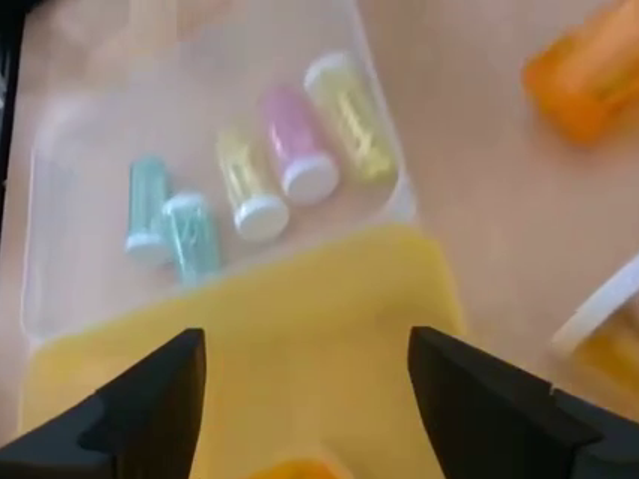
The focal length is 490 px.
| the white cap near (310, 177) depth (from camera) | 22.6 cm |
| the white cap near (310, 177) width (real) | 2.7 cm |
